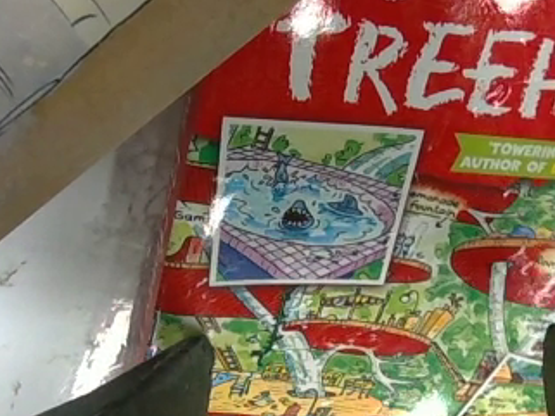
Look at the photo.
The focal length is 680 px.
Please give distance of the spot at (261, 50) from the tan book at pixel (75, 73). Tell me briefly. 0.031 metres
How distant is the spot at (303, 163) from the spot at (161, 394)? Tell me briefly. The distance is about 0.049 metres.
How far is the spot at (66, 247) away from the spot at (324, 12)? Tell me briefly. 0.074 metres or so.
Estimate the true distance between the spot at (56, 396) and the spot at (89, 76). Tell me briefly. About 0.088 metres apart.
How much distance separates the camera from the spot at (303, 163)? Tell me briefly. Roughly 0.128 metres.
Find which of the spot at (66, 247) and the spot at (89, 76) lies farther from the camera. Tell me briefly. Probably the spot at (66, 247).
